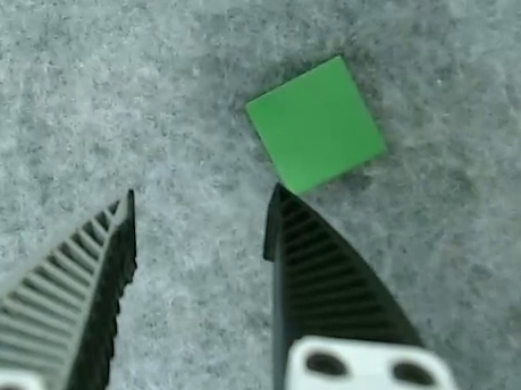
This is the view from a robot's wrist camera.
**Question:** Planning a pinch grasp: is the green square at (316, 129) narrower than the 0.055 m finger gap? Return a boolean.
**Answer:** True

**Question:** Give the depth of the green square at (316, 129) relative to the camera. In meters, please. Digits only.
**Answer:** 0.171

